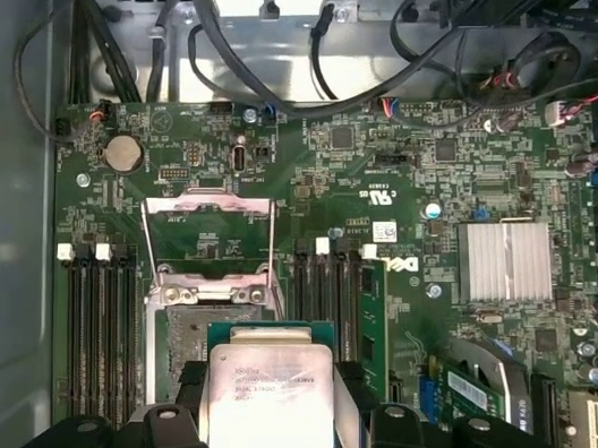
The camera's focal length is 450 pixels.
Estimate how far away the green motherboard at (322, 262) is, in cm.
24.6
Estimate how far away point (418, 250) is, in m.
0.248
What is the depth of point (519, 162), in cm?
25.0
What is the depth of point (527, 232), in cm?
23.4
